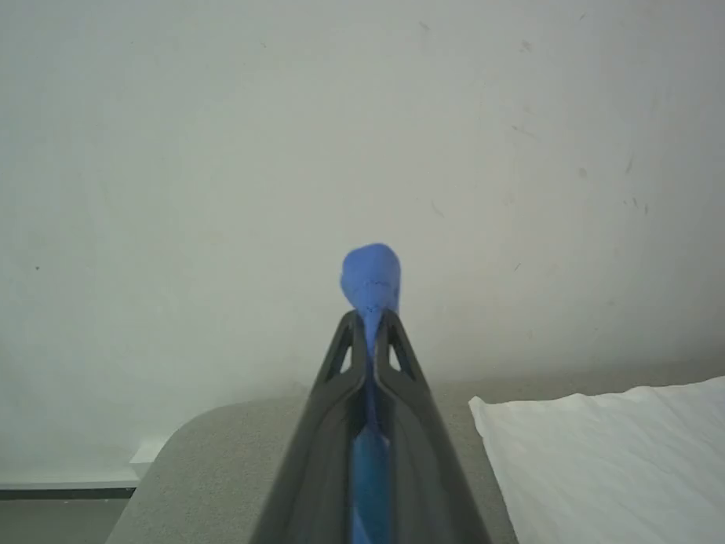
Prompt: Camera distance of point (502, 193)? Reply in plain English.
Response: The camera's distance to point (502, 193) comes out to 517 millimeters.

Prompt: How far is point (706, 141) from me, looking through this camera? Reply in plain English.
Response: The image puts point (706, 141) at a depth of 464 millimeters.

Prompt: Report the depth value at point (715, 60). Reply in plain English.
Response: From where the picture was taken, point (715, 60) is about 421 millimeters away.

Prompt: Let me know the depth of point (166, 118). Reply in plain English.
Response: Point (166, 118) is at a depth of 501 millimeters.

